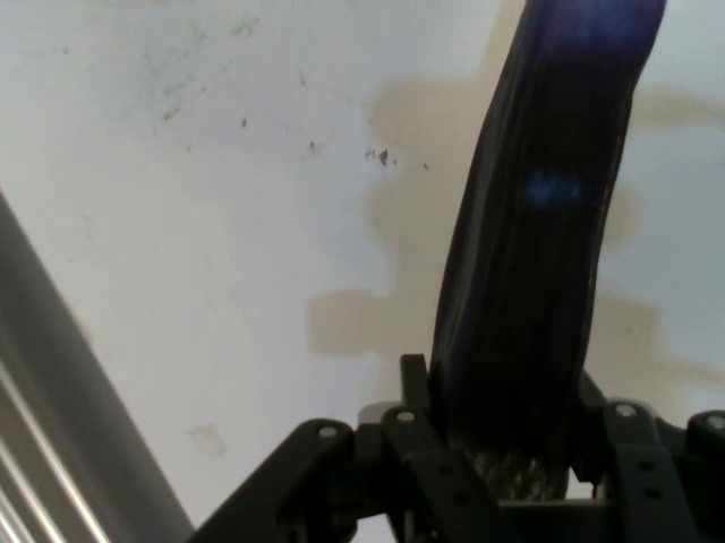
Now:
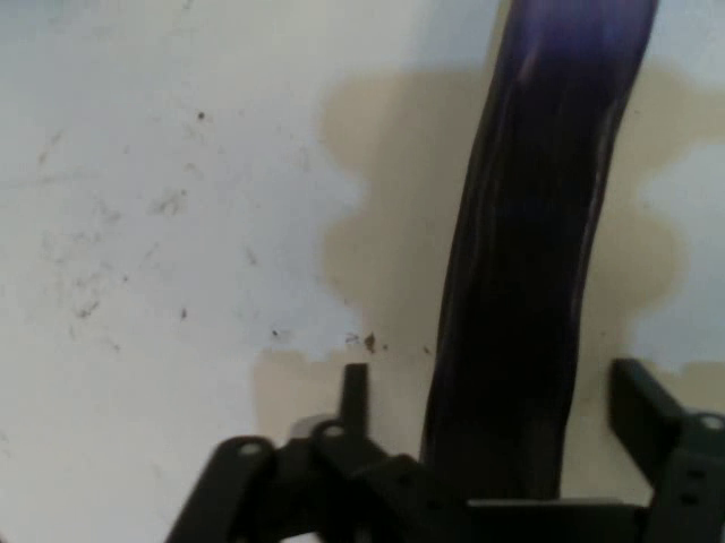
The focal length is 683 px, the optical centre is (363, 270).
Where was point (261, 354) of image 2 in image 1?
[299, 161]
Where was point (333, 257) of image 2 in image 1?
[365, 83]
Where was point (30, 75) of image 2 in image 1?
out of view
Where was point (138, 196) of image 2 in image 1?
[222, 21]
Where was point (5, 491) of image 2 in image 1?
[82, 264]
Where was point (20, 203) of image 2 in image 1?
[131, 20]
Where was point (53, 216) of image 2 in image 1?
[155, 33]
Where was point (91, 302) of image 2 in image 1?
[174, 107]
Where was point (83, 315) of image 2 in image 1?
[166, 118]
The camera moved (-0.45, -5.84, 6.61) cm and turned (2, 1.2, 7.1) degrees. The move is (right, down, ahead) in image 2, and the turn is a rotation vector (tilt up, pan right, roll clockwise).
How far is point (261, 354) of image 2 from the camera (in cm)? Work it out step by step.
Match in image 1: (299, 161)
Lens distortion: small
Without the rotation = (299, 161) rotated by (-2, -1.2, -7.1) degrees = (273, 195)
Disparity in y = 195 - 354 = -159 px
Pixels from centre = 195 - 270 = -75 px
Depth = (focal length · move down - pixels from centre · move ahead) / disparity = (683 · (-5.84) - (-75) · 6.61) / (-159) = (-3988.72 - (-495.75)) / (-159) = -3492.97 / (-159) = 22.0 cm
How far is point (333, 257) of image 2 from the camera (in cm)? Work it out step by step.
Match in image 1: (365, 83)
Lens distortion: small
Without the rotation = (365, 83) rotated by (-2, -1.2, -7.1) degrees = (329, 110)
Disparity in y = 110 - 257 = -147 px
Pixels from centre = 110 - 270 = -160 px
Depth = (focal length · move down - pixels from centre · move ahead) / disparity = (683 · (-5.84) - (-160) · 6.61) / (-147) = (-3988.72 - (-1057.6)) / (-147) = -2931.12 / (-147) = 19.9 cm
